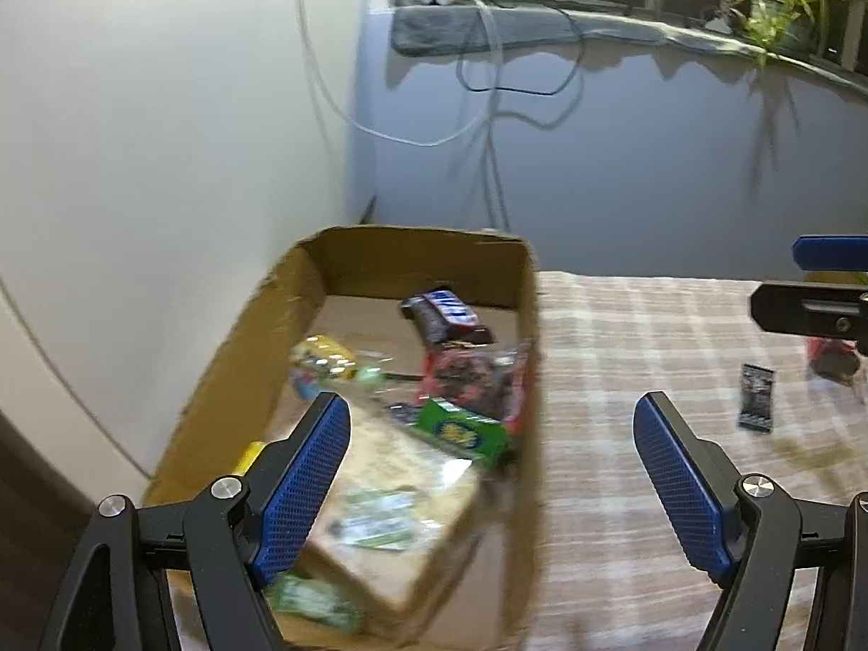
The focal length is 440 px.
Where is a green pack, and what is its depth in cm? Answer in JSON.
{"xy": [478, 435], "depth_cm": 19.8}
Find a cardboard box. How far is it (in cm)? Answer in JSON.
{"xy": [335, 278], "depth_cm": 32.3}
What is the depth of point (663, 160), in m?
0.691
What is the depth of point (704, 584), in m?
0.164
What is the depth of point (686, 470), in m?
0.078
